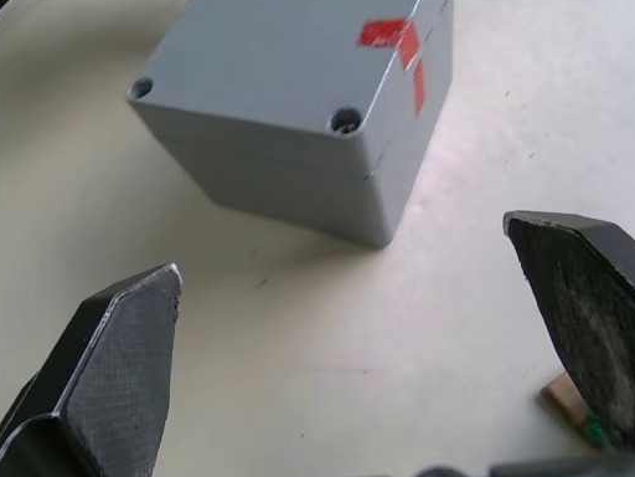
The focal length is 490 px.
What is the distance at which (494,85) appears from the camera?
0.170 m

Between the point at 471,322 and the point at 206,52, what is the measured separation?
0.338 feet

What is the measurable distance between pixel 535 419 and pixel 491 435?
0.45 inches

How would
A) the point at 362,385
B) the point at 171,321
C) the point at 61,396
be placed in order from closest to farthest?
the point at 61,396 < the point at 171,321 < the point at 362,385

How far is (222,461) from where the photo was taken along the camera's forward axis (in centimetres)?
13.1

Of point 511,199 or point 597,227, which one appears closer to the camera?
point 597,227

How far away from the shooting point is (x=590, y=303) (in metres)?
0.075

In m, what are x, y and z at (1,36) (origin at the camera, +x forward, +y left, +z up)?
(0.245, 0.167, 0.106)

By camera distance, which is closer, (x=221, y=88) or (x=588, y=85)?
(x=221, y=88)

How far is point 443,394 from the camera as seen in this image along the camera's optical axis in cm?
12.9

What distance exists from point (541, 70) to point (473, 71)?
0.023 m

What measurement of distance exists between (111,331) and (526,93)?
153 mm

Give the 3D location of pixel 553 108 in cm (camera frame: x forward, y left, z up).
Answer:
(16.1, -7.9, 4.3)

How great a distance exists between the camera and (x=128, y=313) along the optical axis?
79mm

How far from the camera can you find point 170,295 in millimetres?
103

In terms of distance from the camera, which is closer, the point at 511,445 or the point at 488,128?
the point at 511,445

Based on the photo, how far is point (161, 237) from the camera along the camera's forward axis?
16.9cm

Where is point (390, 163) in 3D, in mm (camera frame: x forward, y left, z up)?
(127, -19, 20)

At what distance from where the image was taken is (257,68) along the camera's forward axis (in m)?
0.117

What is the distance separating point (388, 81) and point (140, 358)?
0.078 meters

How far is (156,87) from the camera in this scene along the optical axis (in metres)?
0.123

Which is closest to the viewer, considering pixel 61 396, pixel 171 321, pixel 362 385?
pixel 61 396

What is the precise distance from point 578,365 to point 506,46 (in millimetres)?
134
